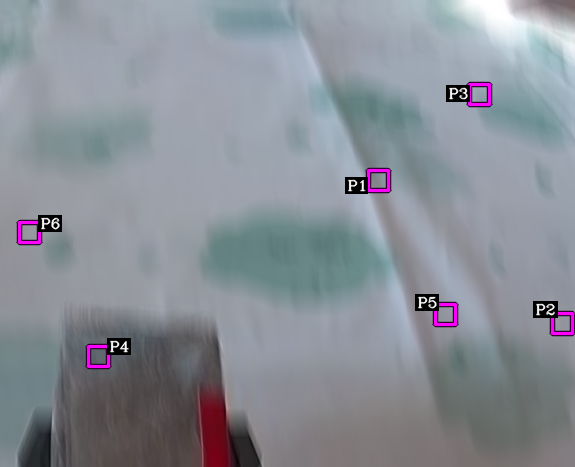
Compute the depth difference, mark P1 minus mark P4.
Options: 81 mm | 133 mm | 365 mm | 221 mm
133 mm
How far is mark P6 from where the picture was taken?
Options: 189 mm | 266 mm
189 mm
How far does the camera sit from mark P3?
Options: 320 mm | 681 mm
320 mm
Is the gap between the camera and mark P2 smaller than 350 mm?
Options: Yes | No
Yes
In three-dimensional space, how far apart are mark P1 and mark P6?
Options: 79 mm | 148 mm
148 mm
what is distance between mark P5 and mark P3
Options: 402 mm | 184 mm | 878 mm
184 mm
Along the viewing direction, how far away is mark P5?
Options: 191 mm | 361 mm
191 mm
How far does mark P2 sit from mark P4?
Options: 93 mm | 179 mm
179 mm
